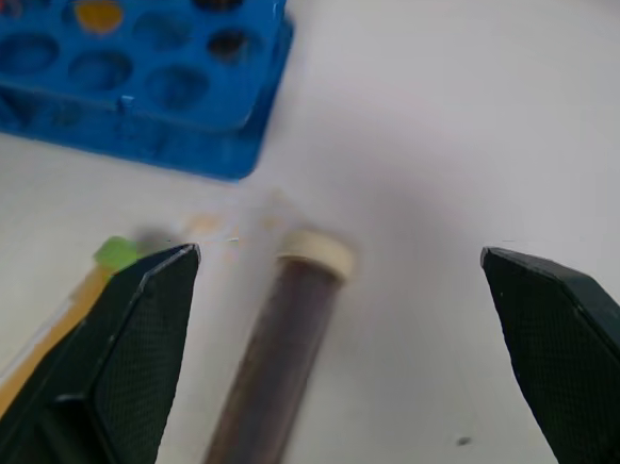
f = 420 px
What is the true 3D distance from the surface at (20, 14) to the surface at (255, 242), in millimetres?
About 152 millimetres.

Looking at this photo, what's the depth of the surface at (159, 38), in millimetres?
About 197 millimetres.

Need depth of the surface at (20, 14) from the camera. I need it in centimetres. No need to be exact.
About 19 centimetres.

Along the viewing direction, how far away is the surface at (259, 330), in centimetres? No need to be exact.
About 17 centimetres.

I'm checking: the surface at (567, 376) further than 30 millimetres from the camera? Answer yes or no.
Yes.

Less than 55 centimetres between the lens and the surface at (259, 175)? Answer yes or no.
Yes.

